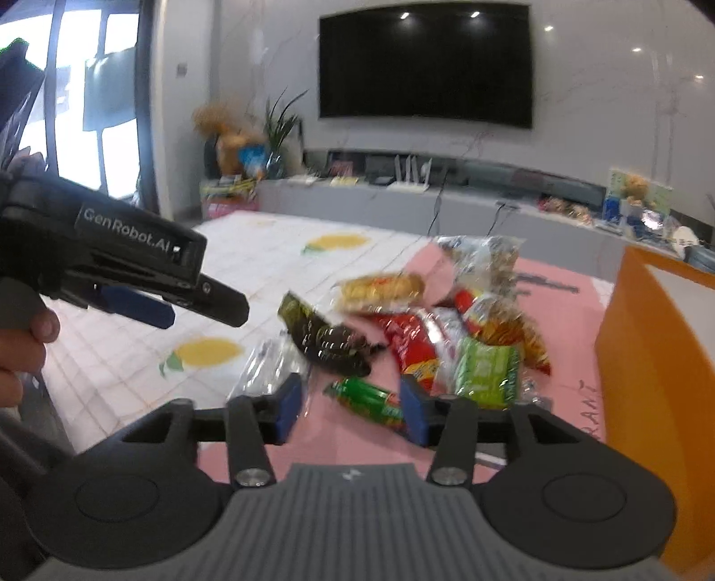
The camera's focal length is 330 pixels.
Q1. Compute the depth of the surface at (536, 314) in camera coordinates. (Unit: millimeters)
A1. Around 345 millimeters.

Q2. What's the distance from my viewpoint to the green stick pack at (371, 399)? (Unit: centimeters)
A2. Maybe 21.4 centimeters.

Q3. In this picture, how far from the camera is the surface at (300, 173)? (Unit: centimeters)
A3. I'd estimate 202.3 centimeters.

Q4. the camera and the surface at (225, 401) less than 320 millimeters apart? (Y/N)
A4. Y

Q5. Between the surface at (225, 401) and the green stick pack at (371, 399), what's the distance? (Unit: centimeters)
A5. Straight line: 11.2 centimeters.

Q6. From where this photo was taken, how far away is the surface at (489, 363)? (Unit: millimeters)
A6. About 217 millimeters.

